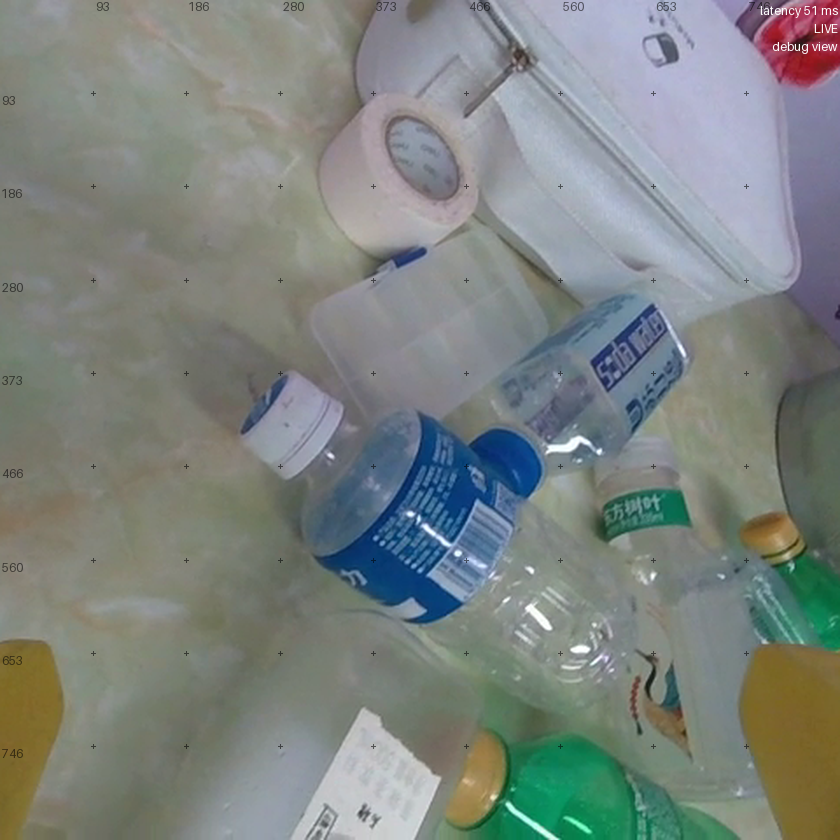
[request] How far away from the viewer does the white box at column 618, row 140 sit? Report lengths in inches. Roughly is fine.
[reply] 12 inches.
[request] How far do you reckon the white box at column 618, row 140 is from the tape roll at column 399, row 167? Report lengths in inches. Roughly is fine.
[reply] 4 inches.
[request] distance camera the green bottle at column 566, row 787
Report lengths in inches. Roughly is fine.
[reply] 9 inches.
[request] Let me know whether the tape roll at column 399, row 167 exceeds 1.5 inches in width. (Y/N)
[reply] Y.
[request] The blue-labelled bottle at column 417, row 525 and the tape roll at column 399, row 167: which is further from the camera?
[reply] The tape roll.
